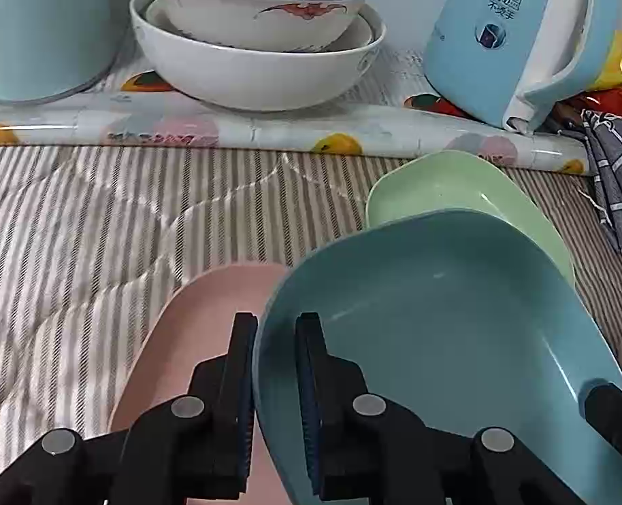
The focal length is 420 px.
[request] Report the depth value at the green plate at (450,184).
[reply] 29.3 cm
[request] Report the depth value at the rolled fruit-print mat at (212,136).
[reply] 26.4 cm
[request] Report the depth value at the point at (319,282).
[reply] 13.7 cm
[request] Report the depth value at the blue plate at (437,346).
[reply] 15.1 cm
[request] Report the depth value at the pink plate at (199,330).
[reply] 19.6 cm
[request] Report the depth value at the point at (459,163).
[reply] 29.1 cm
